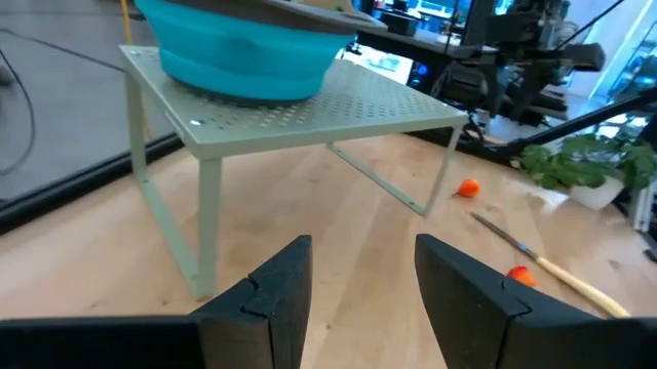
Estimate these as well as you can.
<question>how far left right up down to get on the blue bowl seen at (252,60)</question>
<answer>left by 65 mm, up by 60 mm</answer>
<question>How far ahead of the fingertips, in the direction they point, is the blue bowl?</question>
<answer>148 mm</answer>
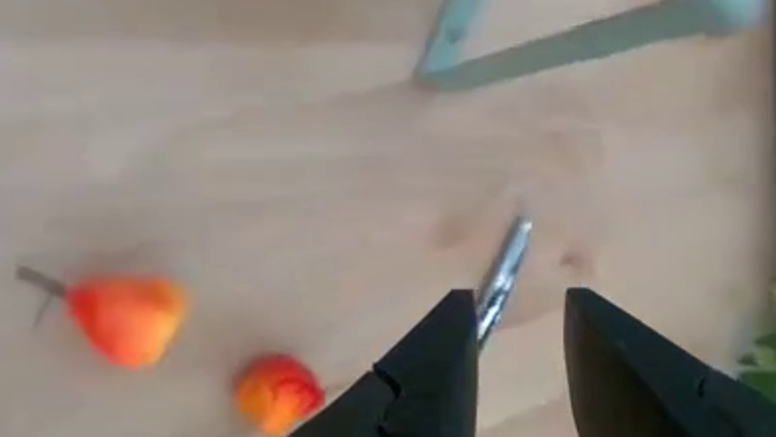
<question>how far left right up down to get on the tiny orange-red fruit seen at (127,310)</question>
<answer>left by 113 mm, down by 44 mm</answer>
<question>How far ahead of the fingertips, in the direction they point, is the tiny orange-red fruit seen at (127,310)?</question>
<answer>76 mm</answer>
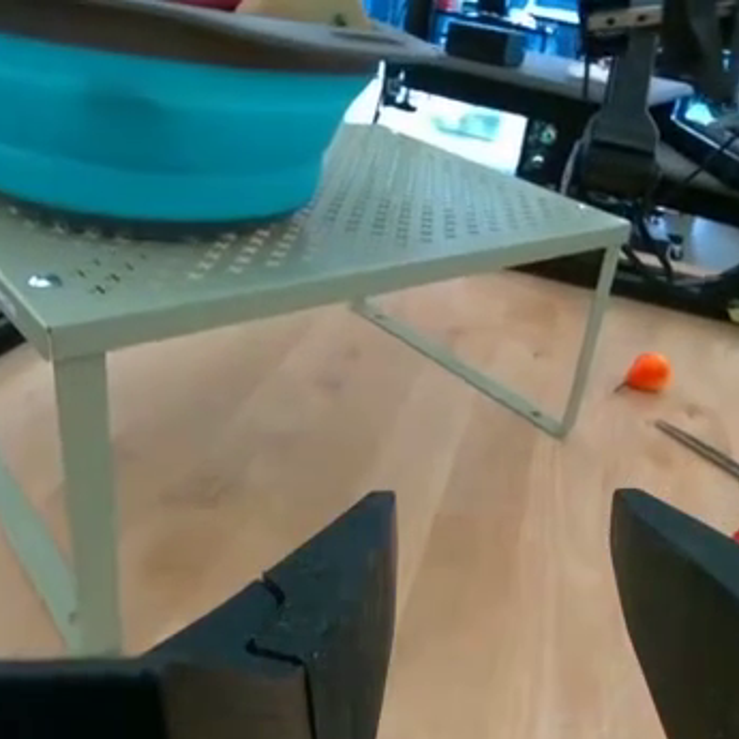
<question>how far left right up down to get on the blue bowl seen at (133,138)</question>
<answer>left by 107 mm, up by 57 mm</answer>
<question>How far ahead of the fingertips, in the direction they point, is the blue bowl?</question>
<answer>137 mm</answer>
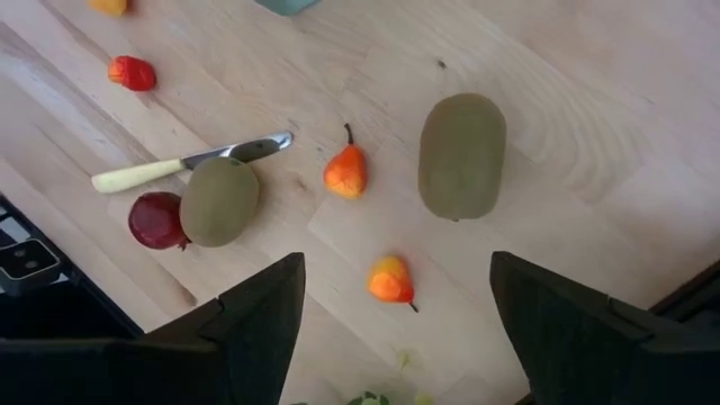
<question>how far left right up down to get on the brownish-green oval fruit seen at (464,131)</question>
<answer>right by 42 mm, up by 25 mm</answer>
<question>How far ahead of the fingertips, in the direction they point, is the brownish-green oval fruit seen at (464,131)?</question>
<answer>93 mm</answer>
